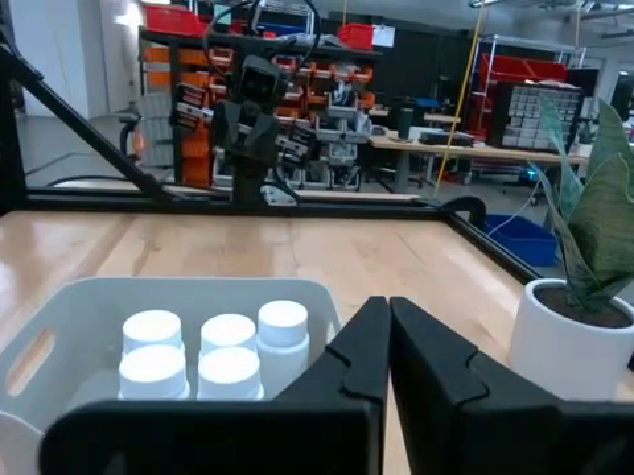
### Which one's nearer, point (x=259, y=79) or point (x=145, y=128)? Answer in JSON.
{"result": "point (x=259, y=79)"}

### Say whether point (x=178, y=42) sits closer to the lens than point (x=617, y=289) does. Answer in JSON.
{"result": false}

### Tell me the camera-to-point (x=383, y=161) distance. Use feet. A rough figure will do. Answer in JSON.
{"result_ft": 11}

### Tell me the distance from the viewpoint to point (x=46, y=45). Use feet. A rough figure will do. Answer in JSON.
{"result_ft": 15}

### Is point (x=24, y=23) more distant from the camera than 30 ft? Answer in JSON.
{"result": false}

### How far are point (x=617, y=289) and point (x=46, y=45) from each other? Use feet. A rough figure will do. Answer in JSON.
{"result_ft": 19}

